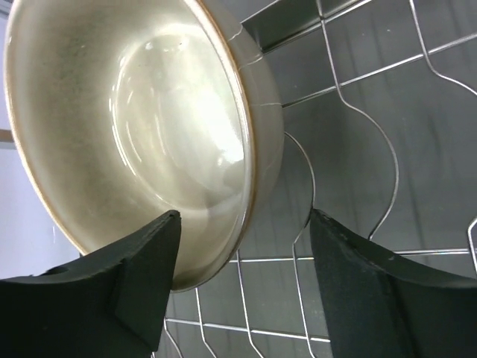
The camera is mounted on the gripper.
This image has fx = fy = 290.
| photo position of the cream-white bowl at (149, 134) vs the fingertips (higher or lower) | higher |
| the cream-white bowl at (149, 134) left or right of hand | left |
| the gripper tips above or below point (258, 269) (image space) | above |
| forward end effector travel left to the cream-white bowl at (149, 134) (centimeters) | 5.6 |
